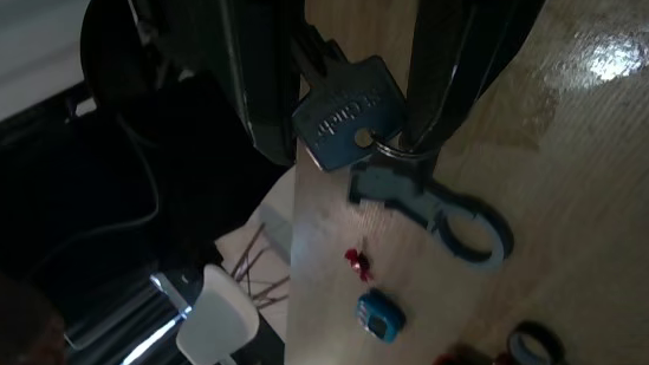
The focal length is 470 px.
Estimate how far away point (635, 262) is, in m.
0.287
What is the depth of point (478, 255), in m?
0.377
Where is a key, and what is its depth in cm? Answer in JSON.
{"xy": [344, 122], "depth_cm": 10.2}
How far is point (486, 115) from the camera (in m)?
0.301
